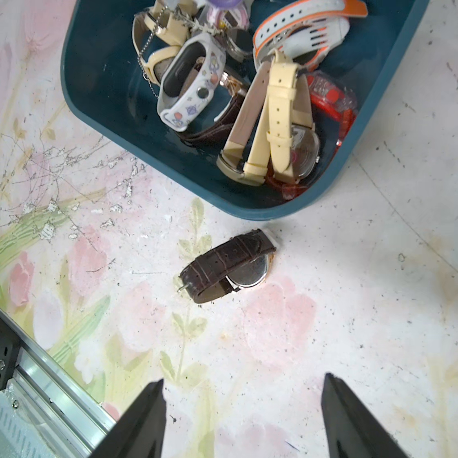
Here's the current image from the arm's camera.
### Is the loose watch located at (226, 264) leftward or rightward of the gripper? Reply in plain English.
To bring the tool in line with the loose watch located at (226, 264), nudge it left.

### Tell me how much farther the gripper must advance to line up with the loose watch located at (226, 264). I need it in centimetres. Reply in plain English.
Moving straight along its axis, the tool tip reaches the level of the loose watch located at (226, 264) after 8.4 cm.

